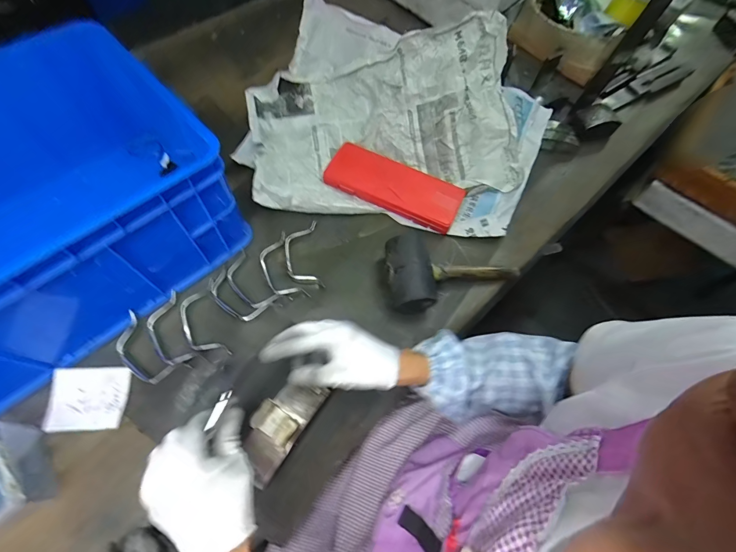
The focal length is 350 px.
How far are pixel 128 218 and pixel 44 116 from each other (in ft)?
1.23

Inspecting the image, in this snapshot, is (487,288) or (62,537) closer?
(62,537)

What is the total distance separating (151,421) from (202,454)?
8.73 inches

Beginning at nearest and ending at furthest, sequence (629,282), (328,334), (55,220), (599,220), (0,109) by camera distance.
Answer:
(328,334) < (0,109) < (55,220) < (599,220) < (629,282)

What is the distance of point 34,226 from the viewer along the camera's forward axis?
0.63 metres

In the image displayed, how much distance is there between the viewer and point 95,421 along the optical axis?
18.69 inches

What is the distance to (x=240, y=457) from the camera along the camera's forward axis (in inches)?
13.35

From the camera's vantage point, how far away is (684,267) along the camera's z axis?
4.523ft

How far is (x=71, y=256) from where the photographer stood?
0.38m

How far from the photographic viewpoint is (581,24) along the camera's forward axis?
2.668ft

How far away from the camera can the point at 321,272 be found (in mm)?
576

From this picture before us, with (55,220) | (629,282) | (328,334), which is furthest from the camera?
(629,282)

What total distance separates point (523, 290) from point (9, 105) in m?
1.71

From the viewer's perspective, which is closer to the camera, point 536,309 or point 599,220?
point 599,220

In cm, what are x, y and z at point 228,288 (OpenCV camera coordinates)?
(-22.0, 2.0, 55.5)

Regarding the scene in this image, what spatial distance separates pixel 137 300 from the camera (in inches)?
21.39

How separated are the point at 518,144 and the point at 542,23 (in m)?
0.39

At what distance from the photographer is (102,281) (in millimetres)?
560

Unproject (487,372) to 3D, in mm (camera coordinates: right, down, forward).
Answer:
(141, 114, 417)

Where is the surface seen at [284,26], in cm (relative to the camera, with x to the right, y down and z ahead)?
(-20.7, -61.7, 87.1)

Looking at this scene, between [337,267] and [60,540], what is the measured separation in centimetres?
48.4

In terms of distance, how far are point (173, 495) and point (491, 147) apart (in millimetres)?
706
